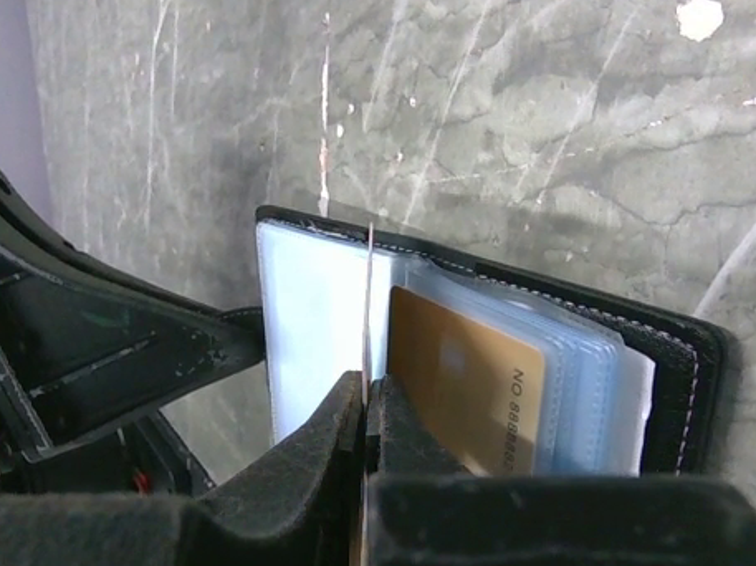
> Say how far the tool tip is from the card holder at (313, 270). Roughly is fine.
roughly 6 cm
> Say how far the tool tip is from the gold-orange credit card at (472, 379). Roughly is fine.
I estimate 2 cm.
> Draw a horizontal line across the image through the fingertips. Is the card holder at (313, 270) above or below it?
In the image, the card holder at (313, 270) is above the fingertips.
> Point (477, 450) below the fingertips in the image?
Yes.
